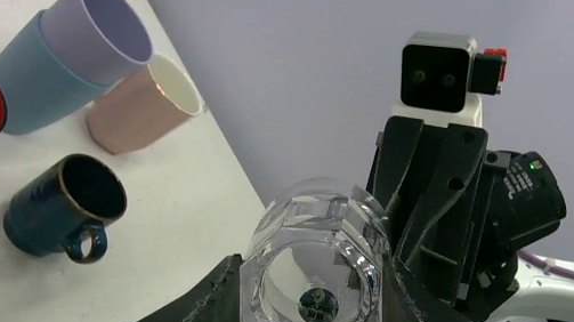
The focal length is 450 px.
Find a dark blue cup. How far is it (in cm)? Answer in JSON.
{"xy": [64, 206], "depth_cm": 33.6}
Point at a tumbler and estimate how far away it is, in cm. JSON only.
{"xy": [66, 50], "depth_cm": 35.3}
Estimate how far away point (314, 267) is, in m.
0.147
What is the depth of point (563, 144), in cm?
75.7
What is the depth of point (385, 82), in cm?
80.3
